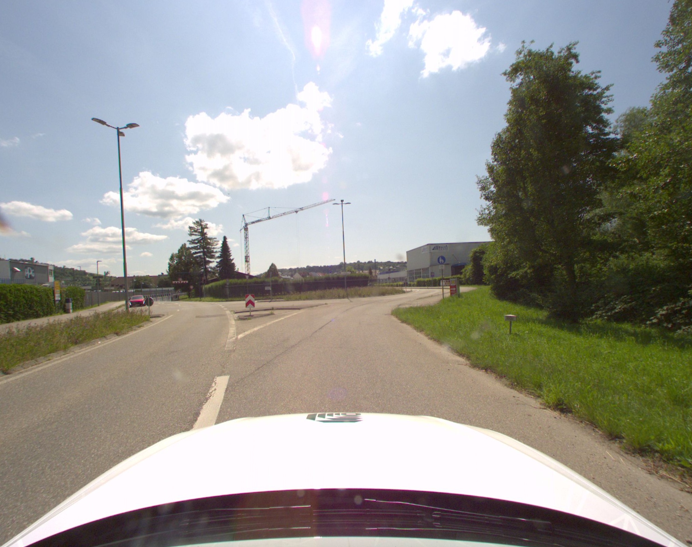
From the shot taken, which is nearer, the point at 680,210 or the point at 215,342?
the point at 215,342

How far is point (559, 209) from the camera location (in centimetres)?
1371

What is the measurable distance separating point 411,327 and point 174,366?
324 inches

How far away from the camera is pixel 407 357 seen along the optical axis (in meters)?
7.20

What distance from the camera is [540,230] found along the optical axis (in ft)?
41.7

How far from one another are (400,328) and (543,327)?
438cm

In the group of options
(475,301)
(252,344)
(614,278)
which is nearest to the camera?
(252,344)

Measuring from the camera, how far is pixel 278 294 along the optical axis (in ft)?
147

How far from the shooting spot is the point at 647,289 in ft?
47.7

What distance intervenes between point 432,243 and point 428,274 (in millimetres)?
6778

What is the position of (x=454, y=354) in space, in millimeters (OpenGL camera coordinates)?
(2359, -1770, -7396)

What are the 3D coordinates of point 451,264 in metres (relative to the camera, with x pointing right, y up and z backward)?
(22.80, 1.80, -74.32)

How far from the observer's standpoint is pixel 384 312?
19.3m

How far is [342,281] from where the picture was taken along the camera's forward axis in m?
47.5

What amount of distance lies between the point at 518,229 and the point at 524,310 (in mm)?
7541

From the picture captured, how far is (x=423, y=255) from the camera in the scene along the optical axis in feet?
255

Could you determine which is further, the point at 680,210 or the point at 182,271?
the point at 182,271

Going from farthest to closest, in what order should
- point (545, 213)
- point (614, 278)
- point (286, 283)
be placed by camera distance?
point (286, 283) > point (614, 278) > point (545, 213)

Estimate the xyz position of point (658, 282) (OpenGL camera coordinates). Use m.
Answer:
(13.23, -0.41, -14.88)

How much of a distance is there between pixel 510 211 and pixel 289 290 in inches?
1346

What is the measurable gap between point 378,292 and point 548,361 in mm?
30377

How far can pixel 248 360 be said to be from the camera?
702cm

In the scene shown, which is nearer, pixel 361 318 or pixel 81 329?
pixel 81 329
